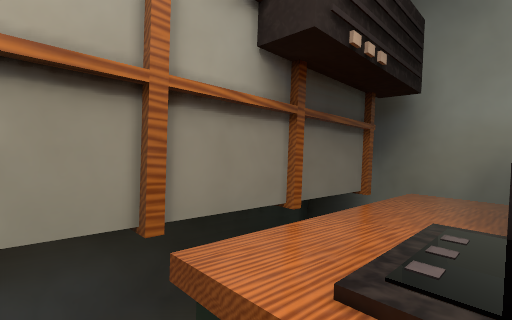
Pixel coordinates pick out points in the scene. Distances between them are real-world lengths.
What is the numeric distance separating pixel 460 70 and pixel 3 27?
2151mm

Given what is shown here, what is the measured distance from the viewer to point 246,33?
934mm

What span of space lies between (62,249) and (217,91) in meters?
1.027

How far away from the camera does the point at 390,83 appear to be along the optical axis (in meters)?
1.387

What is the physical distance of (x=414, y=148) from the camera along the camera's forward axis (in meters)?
1.893

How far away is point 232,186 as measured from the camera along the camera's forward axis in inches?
36.24

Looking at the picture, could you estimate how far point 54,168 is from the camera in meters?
0.575

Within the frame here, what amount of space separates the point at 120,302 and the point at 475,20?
8.463 feet

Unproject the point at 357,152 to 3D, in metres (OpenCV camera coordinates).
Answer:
(0.583, -0.043, 1.567)

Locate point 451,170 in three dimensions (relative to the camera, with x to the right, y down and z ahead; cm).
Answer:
(124.8, 6.7, 174.2)

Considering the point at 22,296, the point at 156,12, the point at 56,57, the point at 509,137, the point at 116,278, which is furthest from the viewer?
the point at 509,137

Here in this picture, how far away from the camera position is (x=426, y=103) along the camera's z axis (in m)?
1.844

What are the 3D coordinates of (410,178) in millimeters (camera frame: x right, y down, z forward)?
(1081, 129, 1909)

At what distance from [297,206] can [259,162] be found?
26.4cm

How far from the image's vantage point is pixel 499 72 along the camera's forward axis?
5.192 feet

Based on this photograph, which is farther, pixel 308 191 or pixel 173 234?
pixel 173 234

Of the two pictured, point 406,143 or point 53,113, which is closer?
point 53,113

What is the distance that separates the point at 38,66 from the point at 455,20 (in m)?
2.190

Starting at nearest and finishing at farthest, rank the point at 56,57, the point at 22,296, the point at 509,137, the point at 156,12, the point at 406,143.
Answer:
the point at 56,57
the point at 156,12
the point at 22,296
the point at 509,137
the point at 406,143

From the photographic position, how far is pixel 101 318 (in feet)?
4.350

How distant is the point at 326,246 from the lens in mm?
665

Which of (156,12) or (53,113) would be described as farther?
(156,12)

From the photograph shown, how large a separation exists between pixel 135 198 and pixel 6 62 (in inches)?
14.68
